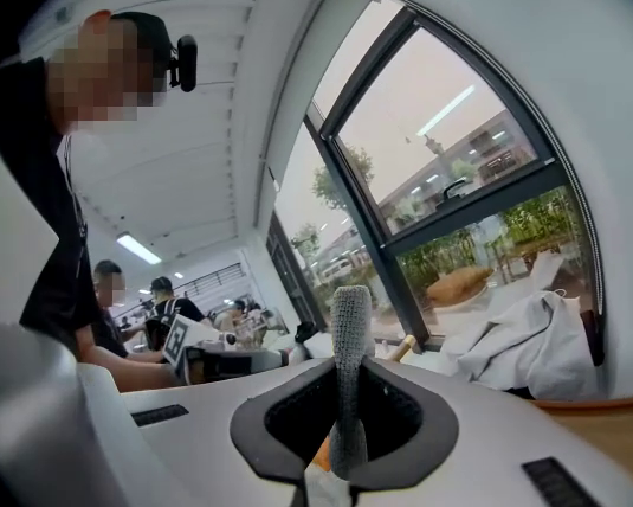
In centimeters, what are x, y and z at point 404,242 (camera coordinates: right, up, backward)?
(43.4, 6.3, -82.3)

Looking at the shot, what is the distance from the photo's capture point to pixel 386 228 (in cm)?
93.5

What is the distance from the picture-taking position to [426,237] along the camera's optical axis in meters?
0.702

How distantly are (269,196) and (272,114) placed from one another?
98.5 centimetres

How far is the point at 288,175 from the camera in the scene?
5.759 feet

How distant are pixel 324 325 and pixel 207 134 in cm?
273.3

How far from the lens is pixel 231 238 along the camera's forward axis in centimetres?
408.1

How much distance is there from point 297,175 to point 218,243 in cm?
318.8

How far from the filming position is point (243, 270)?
3931mm

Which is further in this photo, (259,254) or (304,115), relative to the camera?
(259,254)

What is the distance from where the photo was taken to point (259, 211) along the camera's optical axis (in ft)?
9.759

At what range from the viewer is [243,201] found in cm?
282.2

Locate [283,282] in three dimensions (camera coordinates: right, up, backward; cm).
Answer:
(-63.8, -54.5, -339.5)

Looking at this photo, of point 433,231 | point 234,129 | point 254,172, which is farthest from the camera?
point 254,172

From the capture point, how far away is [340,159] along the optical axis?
103.0cm

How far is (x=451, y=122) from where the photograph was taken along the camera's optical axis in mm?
473

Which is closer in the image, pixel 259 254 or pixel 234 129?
pixel 234 129

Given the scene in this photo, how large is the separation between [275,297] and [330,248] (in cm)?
226.3

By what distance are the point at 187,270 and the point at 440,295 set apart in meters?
4.547

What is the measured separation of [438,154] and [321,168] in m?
0.851

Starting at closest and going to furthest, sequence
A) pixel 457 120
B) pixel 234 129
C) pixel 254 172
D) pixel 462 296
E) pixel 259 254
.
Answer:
pixel 457 120 < pixel 462 296 < pixel 234 129 < pixel 254 172 < pixel 259 254

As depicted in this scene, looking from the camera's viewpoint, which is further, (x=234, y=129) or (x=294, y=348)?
(x=294, y=348)

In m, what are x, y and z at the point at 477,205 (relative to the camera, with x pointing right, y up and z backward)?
(0.554, 0.187, -0.471)
